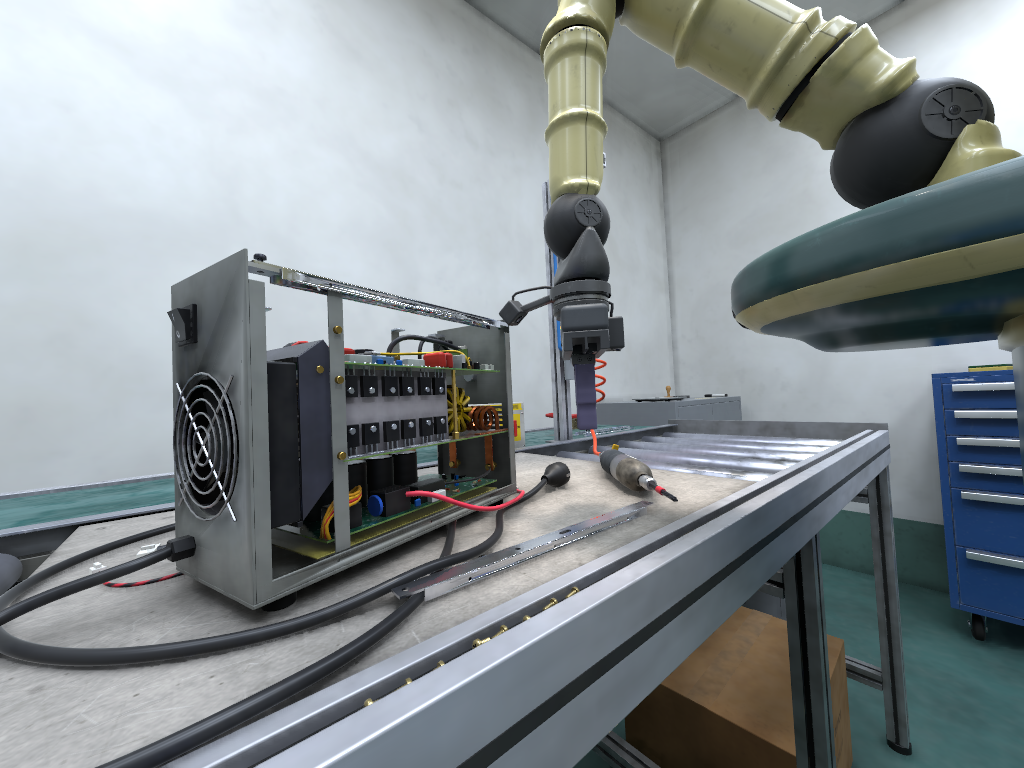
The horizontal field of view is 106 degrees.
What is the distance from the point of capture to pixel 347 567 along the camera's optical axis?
0.303 meters

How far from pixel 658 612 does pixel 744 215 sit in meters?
2.670

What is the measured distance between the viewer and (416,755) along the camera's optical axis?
170mm

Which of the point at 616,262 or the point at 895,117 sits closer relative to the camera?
the point at 895,117

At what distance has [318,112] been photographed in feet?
4.214

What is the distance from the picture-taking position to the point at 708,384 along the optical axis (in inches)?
98.21

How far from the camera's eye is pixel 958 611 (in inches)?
62.06

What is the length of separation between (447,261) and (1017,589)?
2.281 metres

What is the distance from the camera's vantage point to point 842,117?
0.400 metres

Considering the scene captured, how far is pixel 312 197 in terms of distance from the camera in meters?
1.258

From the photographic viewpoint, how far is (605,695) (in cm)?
25.1

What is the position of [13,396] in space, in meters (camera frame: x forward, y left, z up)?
(0.848, 1.092, -0.027)

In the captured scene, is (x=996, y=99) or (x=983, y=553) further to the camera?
(x=996, y=99)

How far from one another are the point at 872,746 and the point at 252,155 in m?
2.375

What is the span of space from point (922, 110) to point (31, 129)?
1.597m

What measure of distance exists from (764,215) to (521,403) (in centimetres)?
210.3

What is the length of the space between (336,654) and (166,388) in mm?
1148

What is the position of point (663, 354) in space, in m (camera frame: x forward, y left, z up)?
(2.599, -1.017, 0.198)

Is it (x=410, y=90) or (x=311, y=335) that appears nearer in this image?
(x=311, y=335)

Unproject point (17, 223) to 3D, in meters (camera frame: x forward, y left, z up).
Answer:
(0.865, 1.105, 0.359)

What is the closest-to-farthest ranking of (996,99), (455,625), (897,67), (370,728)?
(370,728) < (455,625) < (897,67) < (996,99)

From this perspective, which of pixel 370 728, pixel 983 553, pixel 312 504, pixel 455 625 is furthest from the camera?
pixel 983 553

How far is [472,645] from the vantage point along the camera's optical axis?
22.1cm
